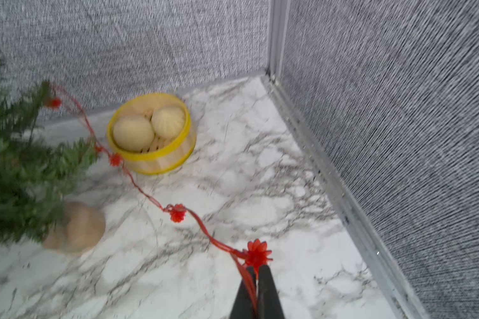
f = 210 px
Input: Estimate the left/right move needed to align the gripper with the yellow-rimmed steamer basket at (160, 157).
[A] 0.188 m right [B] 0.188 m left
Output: B
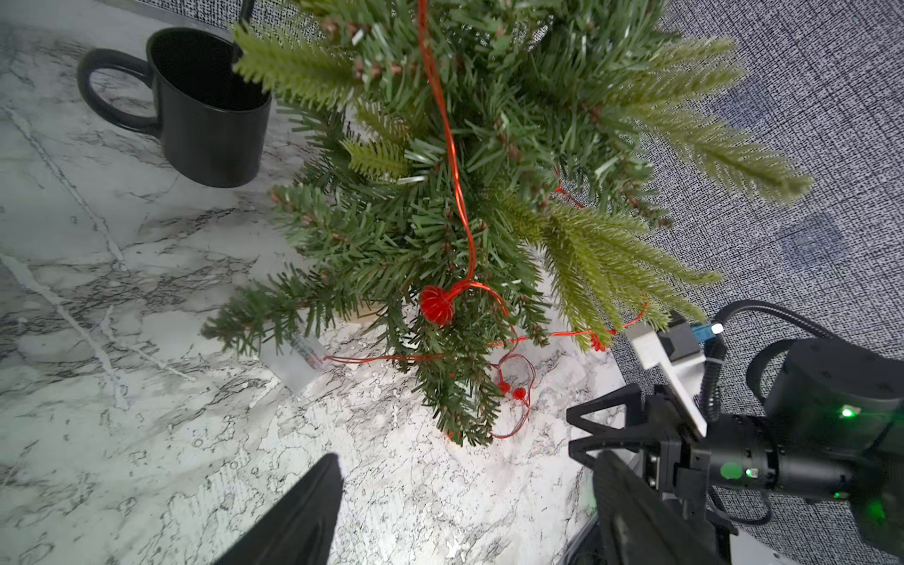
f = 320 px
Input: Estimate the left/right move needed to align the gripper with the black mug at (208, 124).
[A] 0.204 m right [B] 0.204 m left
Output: B
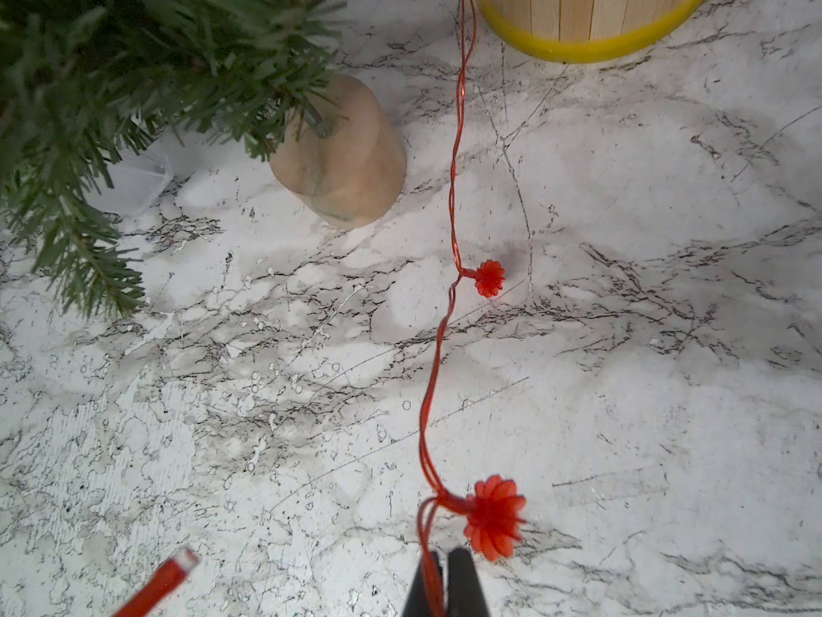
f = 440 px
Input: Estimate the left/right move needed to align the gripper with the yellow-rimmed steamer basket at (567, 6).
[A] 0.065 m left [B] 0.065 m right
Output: B
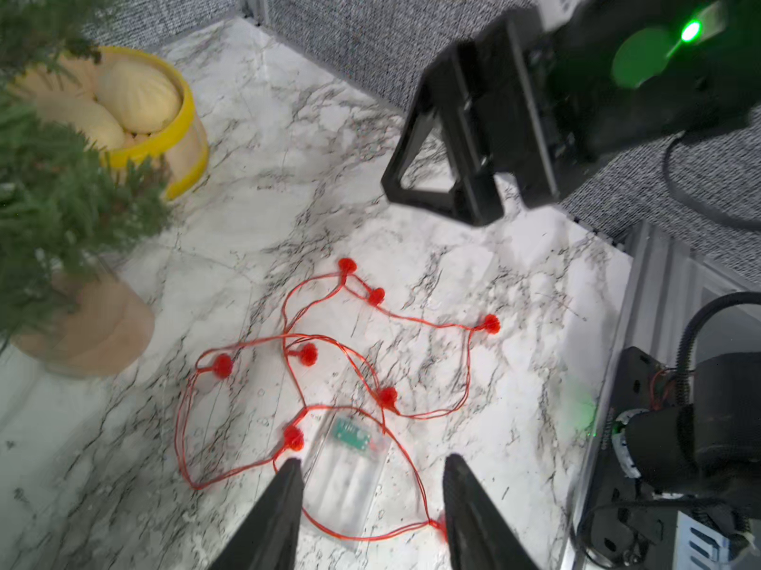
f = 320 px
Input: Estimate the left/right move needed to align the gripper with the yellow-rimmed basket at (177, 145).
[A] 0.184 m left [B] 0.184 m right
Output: A
